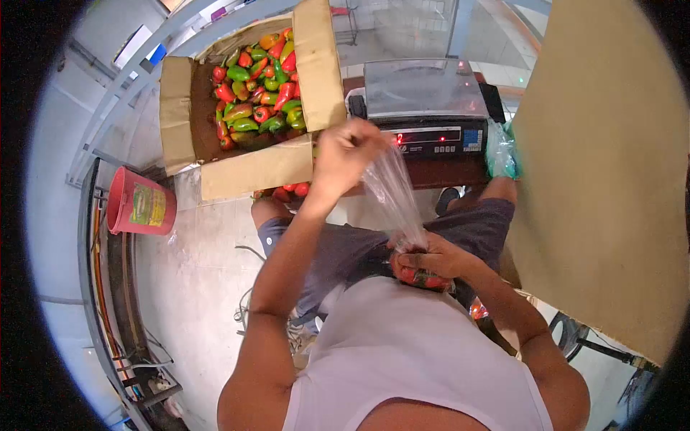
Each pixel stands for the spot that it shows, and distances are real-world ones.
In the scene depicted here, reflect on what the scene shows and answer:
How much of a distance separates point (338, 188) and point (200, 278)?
1.45 metres

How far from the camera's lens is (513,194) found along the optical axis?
1.578ft

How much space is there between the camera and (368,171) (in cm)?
32.1

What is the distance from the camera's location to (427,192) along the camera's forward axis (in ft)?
3.24

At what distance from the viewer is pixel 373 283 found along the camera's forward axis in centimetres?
37.7

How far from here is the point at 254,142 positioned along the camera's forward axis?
51.6 cm

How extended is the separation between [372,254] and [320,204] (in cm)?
25.6

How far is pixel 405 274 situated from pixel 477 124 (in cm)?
46.7

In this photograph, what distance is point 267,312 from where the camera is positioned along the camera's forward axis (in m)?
0.28

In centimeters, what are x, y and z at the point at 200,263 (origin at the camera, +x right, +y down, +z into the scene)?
(-111.0, 40.1, 113.6)

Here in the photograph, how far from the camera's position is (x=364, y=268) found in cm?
48.4

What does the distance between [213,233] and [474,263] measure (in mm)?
1429

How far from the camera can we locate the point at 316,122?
381 millimetres

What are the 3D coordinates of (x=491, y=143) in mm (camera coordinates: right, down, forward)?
(368, -178, 558)

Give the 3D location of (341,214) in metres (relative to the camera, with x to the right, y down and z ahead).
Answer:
(-0.121, 0.053, 1.103)

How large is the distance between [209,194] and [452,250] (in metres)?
0.53

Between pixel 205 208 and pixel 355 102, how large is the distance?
1.25 m

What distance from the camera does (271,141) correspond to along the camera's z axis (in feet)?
1.75
